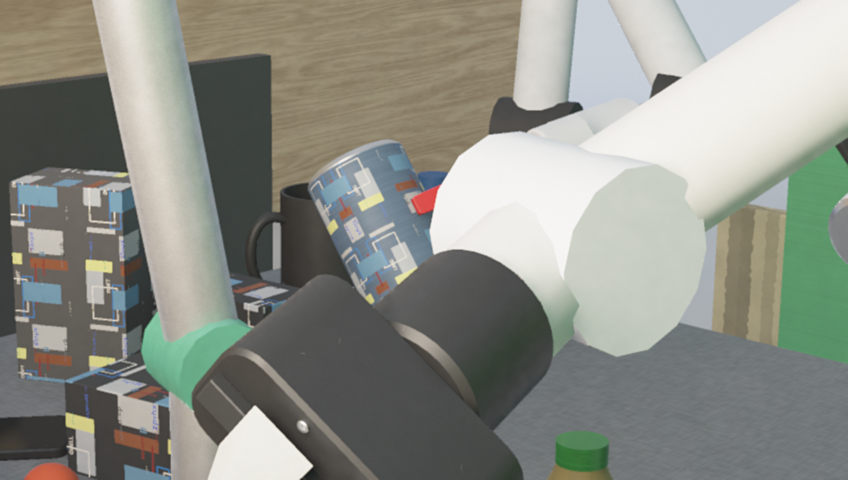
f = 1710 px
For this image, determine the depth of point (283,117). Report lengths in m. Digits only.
5.11
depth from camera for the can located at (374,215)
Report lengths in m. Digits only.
1.17
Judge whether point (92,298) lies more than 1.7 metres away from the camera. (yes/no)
no
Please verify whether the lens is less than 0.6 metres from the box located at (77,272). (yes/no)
no
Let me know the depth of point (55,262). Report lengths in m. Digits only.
1.36
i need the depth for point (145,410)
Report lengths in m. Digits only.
1.15
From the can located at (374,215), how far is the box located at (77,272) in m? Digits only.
0.30
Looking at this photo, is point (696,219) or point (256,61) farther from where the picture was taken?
point (256,61)
